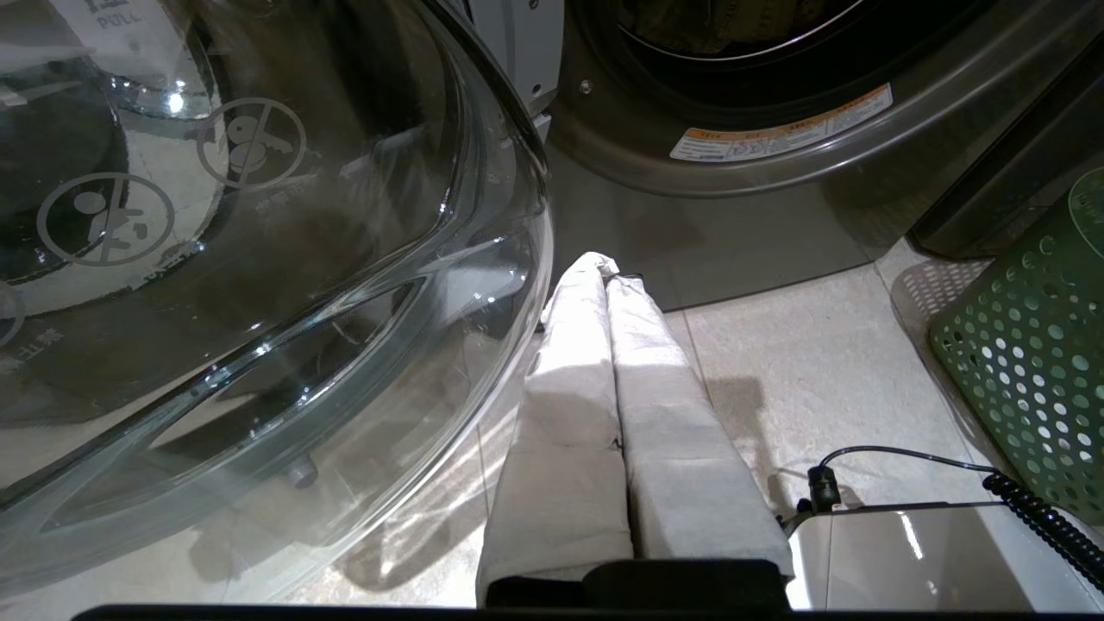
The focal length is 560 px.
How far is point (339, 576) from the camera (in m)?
0.718
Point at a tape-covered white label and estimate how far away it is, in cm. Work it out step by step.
Position in the image: (707, 145)
Edge pixels: (670, 155), (889, 106)
Apparent span = sqrt((889 - 670)^2 + (155 - 106)^2) = 224 px
Real span ≈ 23.9 cm
Depth = focal length * real span / apparent span = 560 * 23.9 / 224 = 59.8 cm
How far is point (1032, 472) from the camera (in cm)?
72.5
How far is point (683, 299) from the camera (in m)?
0.838
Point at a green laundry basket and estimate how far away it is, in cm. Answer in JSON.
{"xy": [1018, 335], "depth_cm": 68.2}
